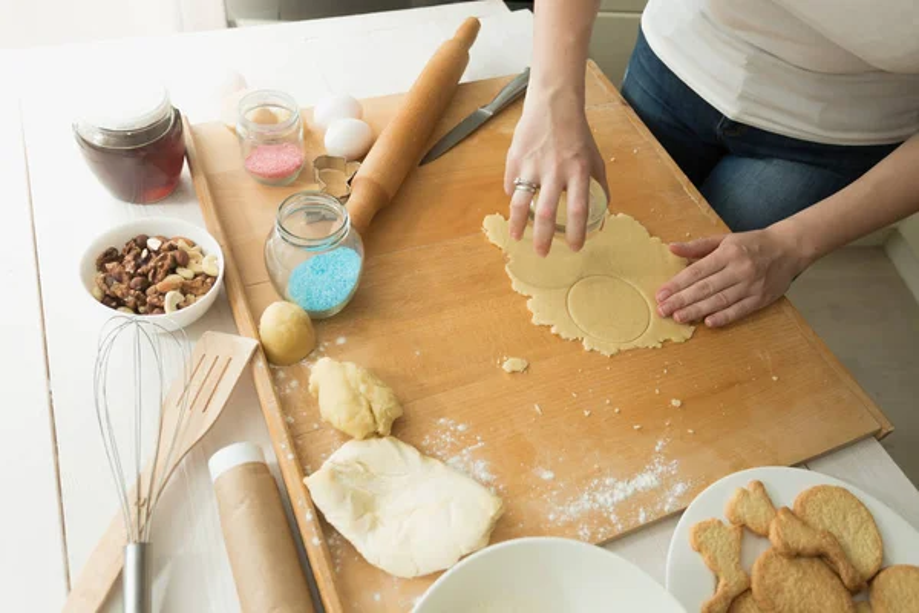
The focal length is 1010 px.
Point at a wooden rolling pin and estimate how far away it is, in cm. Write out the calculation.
Location: (409, 129)
Endpoints: (353, 226), (475, 19)
Size in the image = sqrt((475 - 353)**2 + (226 - 19)**2) = 240 px
Real size ~ 28.7 cm
Depth = focal length * real size / size in the image = 1010 * 28.7 / 240 = 120.8 cm
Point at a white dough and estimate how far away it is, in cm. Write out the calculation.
Location: (403, 506)
Endpoints: (313, 474), (489, 537)
Size in the image = sqrt((489 - 313)**2 + (537 - 474)**2) = 187 px
Real size ~ 16.9 cm
Depth = focal length * real size / size in the image = 1010 * 16.9 / 187 = 91.3 cm
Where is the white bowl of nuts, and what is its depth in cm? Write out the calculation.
Location: (155, 270)
Endpoints: (80, 267), (222, 275)
Size in the image = sqrt((222 - 80)**2 + (275 - 267)**2) = 142 px
Real size ~ 14.4 cm
Depth = focal length * real size / size in the image = 1010 * 14.4 / 142 = 102.4 cm
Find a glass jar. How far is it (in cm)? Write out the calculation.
Location: (314, 253)
Endpoints: (304, 192), (323, 317)
Size in the image = sqrt((323 - 304)**2 + (317 - 192)**2) = 126 px
Real size ~ 13.1 cm
Depth = focal length * real size / size in the image = 1010 * 13.1 / 126 = 105.0 cm
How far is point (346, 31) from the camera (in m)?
1.440
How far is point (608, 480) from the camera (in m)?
0.970
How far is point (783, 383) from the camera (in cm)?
107.8
